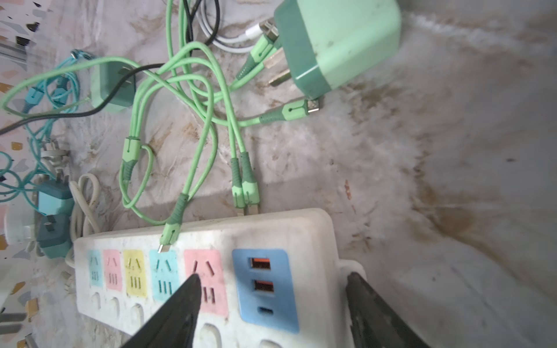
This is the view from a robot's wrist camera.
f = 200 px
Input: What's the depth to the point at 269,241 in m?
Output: 0.09 m
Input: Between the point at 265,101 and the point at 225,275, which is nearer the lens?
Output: the point at 225,275
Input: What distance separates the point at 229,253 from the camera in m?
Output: 0.10 m
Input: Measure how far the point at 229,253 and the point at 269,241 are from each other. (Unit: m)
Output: 0.03 m
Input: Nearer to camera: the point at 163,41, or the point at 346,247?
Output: the point at 346,247
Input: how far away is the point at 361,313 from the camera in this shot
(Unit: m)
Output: 0.08 m
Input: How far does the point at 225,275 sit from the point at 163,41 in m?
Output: 0.21 m
